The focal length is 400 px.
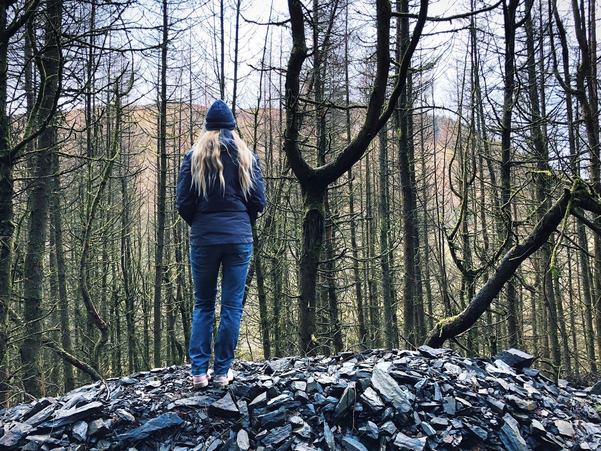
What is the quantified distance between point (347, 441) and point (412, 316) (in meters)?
6.57

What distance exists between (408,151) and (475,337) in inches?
192

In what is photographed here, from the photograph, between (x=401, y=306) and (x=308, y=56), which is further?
(x=401, y=306)

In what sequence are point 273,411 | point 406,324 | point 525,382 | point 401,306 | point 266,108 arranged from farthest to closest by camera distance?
point 401,306 > point 266,108 > point 406,324 > point 525,382 > point 273,411

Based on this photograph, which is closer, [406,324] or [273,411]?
[273,411]

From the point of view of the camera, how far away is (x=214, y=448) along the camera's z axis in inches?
117

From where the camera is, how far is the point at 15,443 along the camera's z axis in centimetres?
305

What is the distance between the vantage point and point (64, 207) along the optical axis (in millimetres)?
11303

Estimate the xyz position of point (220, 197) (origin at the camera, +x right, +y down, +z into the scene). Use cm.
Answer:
(-71, -25, 359)

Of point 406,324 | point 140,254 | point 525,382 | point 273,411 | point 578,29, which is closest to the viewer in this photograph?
point 273,411

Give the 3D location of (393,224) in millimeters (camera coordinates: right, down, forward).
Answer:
(3446, -47, 14732)

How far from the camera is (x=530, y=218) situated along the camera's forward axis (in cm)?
596

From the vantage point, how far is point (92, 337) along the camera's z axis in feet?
47.8

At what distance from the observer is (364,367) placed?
3909mm

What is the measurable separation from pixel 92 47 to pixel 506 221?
6.13 metres

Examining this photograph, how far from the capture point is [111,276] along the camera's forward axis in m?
18.6

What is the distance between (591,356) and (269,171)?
12.0 meters

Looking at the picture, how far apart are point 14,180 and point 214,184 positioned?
130 inches

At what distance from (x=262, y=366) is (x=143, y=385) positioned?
1.21 meters

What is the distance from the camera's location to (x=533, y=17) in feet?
28.4

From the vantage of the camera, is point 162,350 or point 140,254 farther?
point 162,350

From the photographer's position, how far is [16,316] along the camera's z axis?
20.0ft

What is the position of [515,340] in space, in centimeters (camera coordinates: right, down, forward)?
(494, 264, 914)
